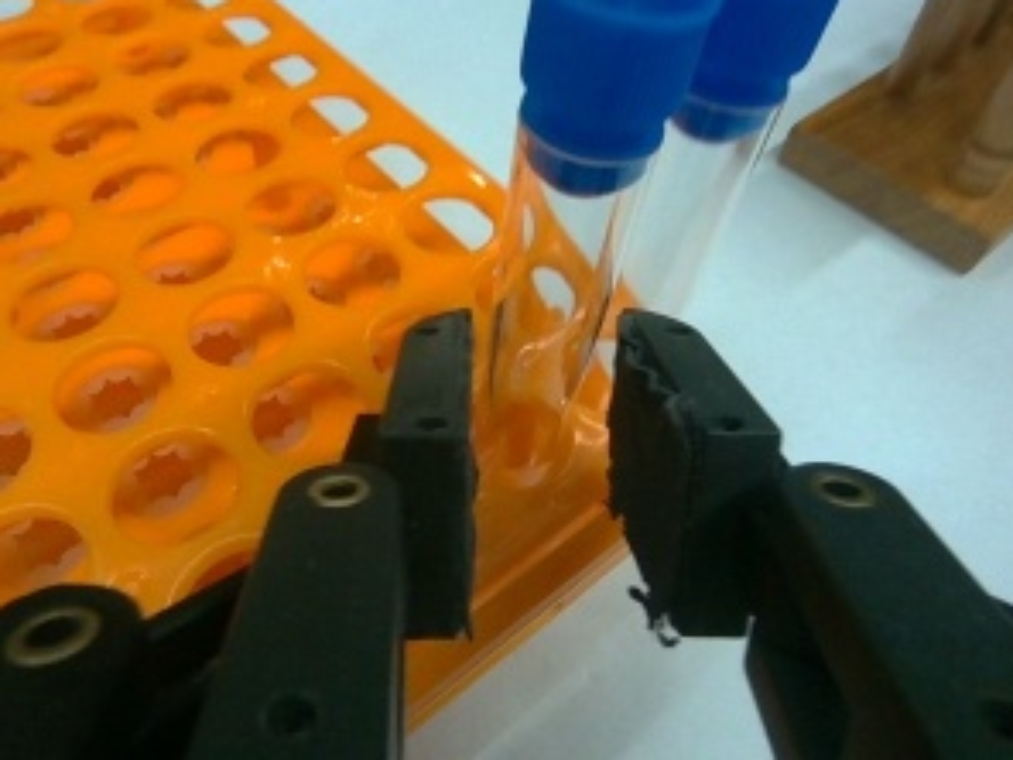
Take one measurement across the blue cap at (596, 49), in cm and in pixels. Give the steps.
Actual size ~ 1.5 cm
Edges: (524, 40), (694, 63)
Size in the image = sqrt((694 - 524)**2 + (63 - 40)**2) = 172 px
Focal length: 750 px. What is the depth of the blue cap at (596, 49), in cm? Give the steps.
Depth = focal length * actual size / size in the image = 750 * 1.5 / 172 = 6.5 cm
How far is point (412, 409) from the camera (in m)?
0.077
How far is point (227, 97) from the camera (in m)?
0.173
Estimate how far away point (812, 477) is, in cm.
7.2
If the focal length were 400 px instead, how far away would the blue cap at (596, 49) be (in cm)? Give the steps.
Depth = focal length * actual size / size in the image = 400 * 1.5 / 172 = 3.5 cm
